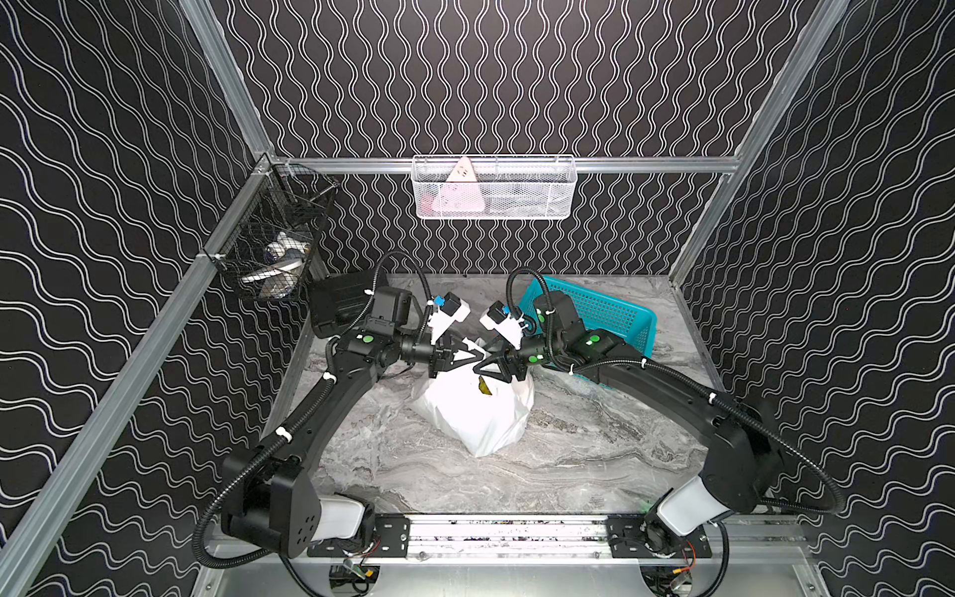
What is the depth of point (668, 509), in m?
0.63
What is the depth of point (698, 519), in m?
0.58
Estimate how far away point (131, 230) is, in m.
0.57
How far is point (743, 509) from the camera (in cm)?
46.1
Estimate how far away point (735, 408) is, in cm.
46.9
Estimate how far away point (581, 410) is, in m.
0.94
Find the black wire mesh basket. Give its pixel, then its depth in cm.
(266, 247), 85.8 cm
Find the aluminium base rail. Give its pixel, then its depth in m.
(432, 540), 0.770 m
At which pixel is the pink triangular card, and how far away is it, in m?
(461, 191), 0.905 m
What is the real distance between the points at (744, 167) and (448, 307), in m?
0.86
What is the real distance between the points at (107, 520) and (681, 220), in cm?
139.9
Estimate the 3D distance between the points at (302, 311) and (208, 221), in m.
0.45
